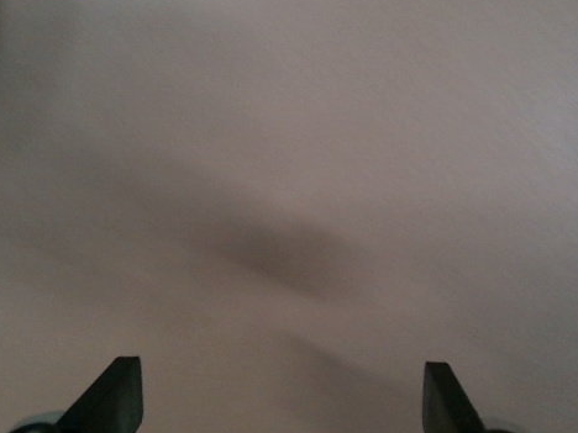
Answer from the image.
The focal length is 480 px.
Q: is the surface at (499,195) further away than 0.1 metres from cam
A: Yes
Q: Looking at this photo, what's the depth of the surface at (138,247)?
A: 0.230 metres
Q: distance camera the surface at (189,334)
A: 0.239 metres
Q: how far between the surface at (374,352) and the surface at (182,238)
A: 0.106 metres
